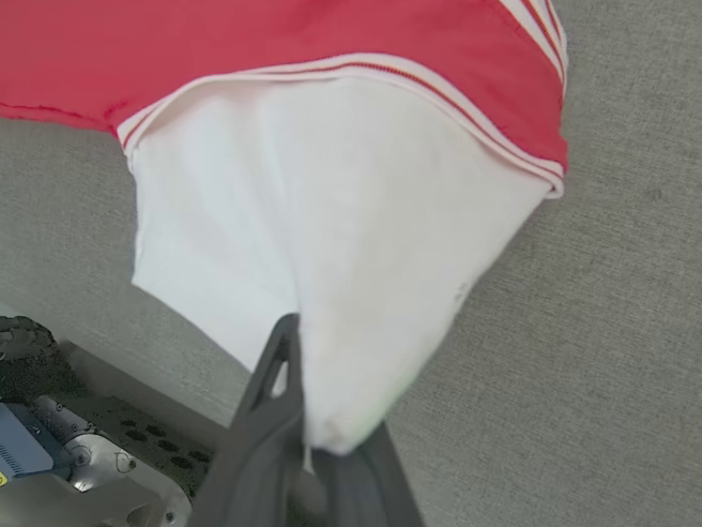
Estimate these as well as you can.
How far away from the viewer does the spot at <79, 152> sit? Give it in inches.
11.7 in

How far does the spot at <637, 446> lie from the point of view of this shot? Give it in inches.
8.6 in

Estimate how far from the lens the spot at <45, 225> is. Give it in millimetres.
302 mm

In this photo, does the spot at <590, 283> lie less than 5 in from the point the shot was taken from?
No

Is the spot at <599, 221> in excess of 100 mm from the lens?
Yes

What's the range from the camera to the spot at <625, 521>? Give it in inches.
8.5 in

